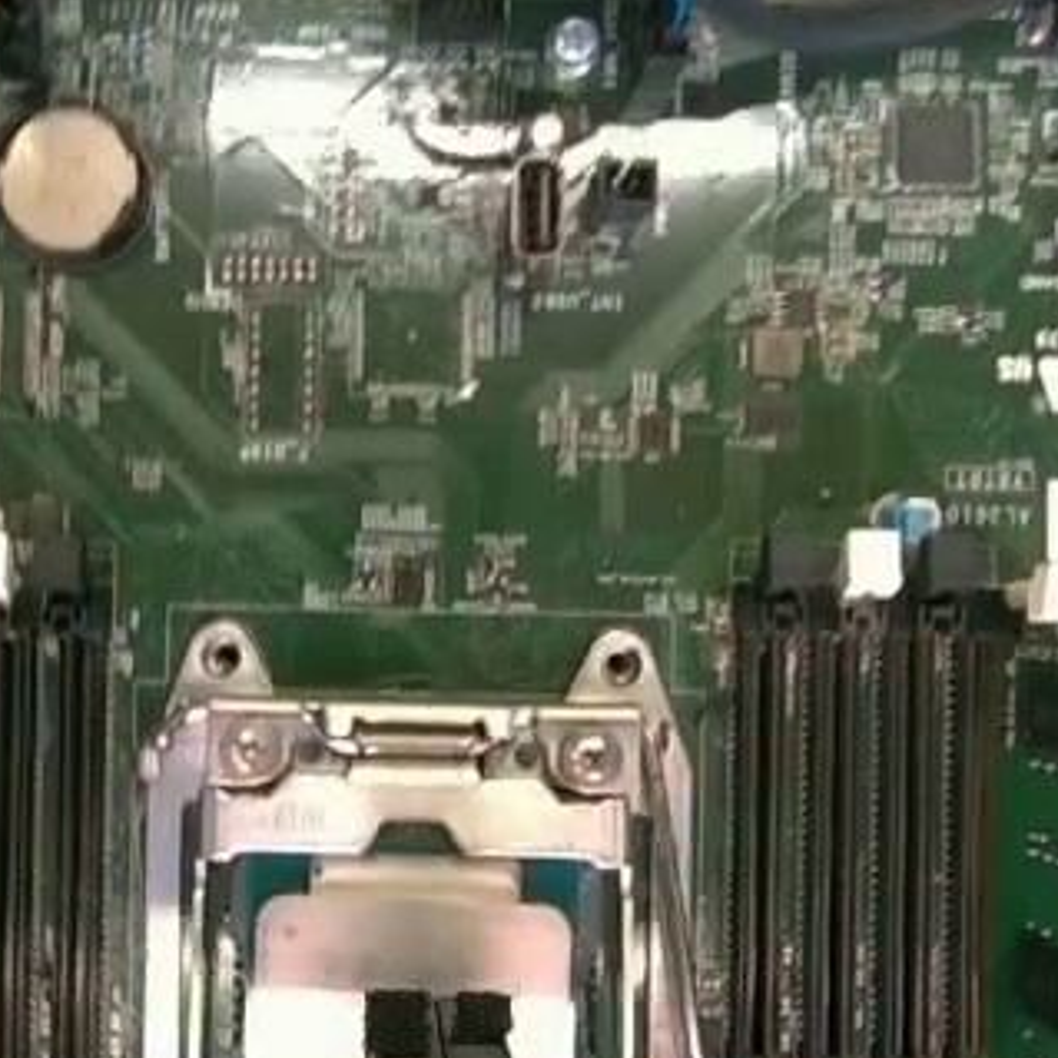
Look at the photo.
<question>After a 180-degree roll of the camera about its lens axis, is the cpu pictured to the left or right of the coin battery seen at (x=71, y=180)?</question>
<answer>Left.</answer>
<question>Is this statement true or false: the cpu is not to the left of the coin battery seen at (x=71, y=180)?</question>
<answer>True.</answer>
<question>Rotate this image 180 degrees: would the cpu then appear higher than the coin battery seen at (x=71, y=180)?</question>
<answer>Yes.</answer>
